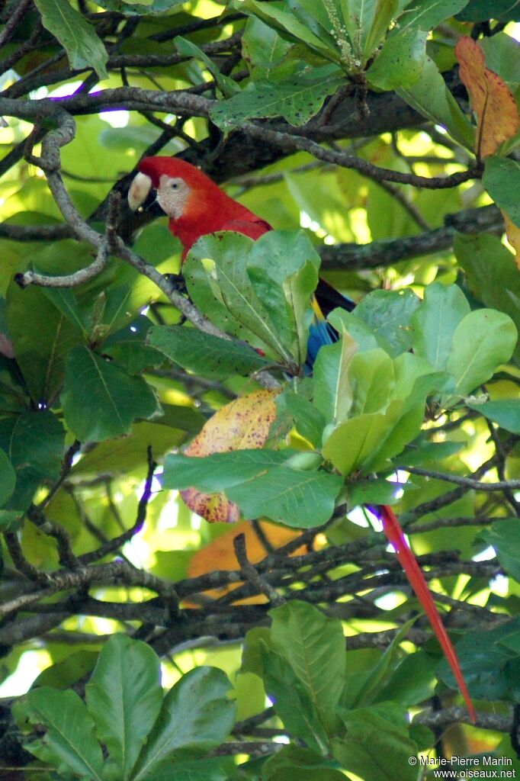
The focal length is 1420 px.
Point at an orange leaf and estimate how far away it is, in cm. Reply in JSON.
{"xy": [226, 439], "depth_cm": 197.8}
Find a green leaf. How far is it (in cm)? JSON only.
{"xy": [260, 484], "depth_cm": 167.0}
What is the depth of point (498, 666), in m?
2.233
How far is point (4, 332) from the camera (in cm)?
249.7
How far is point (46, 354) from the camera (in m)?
2.493
